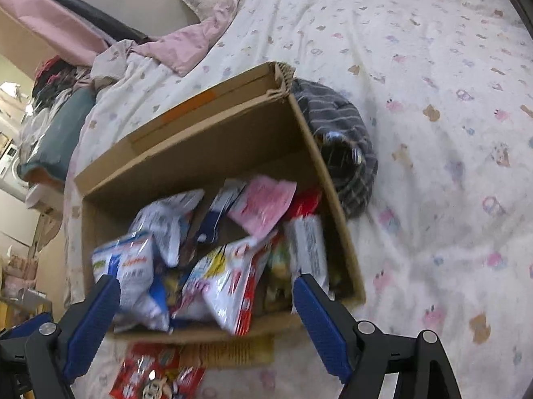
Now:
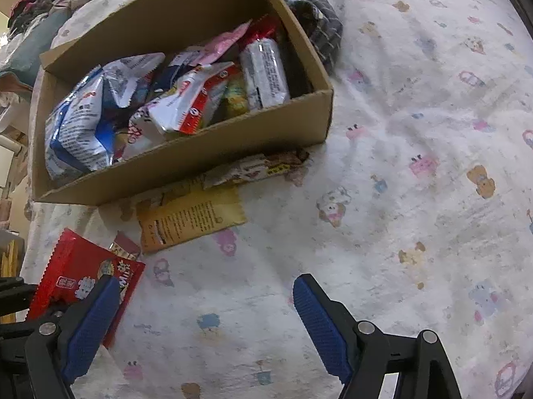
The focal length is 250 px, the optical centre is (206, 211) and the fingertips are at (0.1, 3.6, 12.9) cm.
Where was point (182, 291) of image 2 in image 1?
out of view
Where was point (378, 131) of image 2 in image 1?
[401, 276]
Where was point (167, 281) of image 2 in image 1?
out of view
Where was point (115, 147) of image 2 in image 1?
[168, 303]
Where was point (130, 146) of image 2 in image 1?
[184, 309]
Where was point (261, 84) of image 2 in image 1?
[303, 265]
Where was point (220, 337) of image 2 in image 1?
out of view
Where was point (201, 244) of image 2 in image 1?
[246, 379]
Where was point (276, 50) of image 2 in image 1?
[318, 226]
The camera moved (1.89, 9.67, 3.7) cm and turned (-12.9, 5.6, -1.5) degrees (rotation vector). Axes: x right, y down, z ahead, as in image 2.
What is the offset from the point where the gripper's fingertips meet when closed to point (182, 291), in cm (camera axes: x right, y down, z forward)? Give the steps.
Same point in image 1: out of view, so can't triangulate
Estimated depth: about 20.3 cm
Right of the camera: about -2.0 cm
Down from the camera: about 6.8 cm
From the fingertips = (right, down, depth) - fingertips = (-2.0, 6.8, 20.3) - (0.1, 3.6, 12.9) = (-2.1, 3.2, 7.4) cm
If I closed now, would that point be between the fingertips? no
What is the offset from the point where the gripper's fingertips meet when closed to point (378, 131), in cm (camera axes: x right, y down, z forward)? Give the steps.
Same point in image 1: (401, 276)
Lens distortion: too large to triangulate
Estimated depth: about 17.2 cm
Right of the camera: about 15.1 cm
Down from the camera: about -7.0 cm
From the fingertips = (right, down, depth) - fingertips = (15.1, -7.0, 17.2) - (0.1, 3.6, 12.9) = (15.0, -10.6, 4.3) cm
If I closed now, would that point be between the fingertips? no
